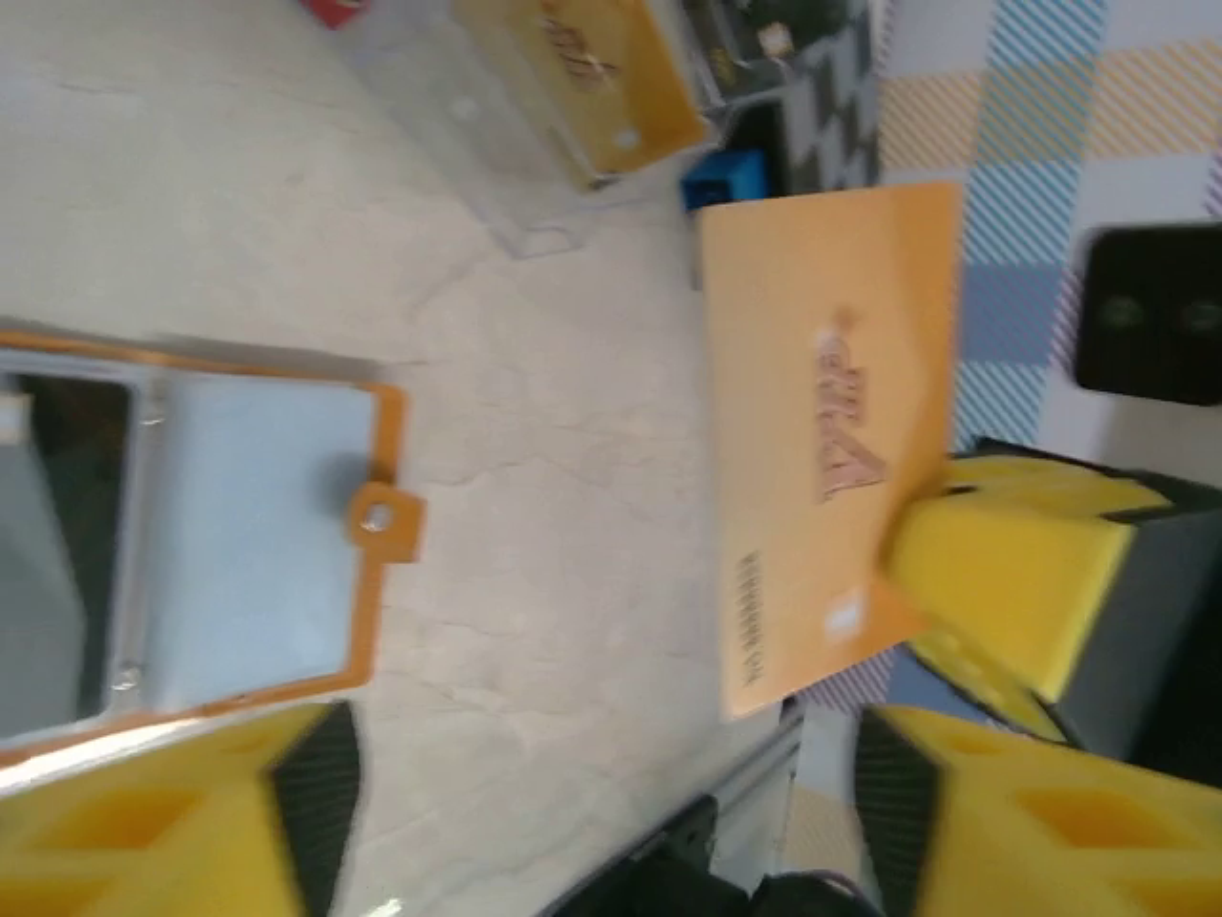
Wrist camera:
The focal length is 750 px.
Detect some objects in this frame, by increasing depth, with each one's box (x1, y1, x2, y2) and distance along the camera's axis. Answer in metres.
clear plastic box: [336, 0, 708, 258]; 0.271 m
blue plastic object: [680, 149, 769, 212]; 0.399 m
checkered cloth: [804, 0, 1222, 711]; 0.639 m

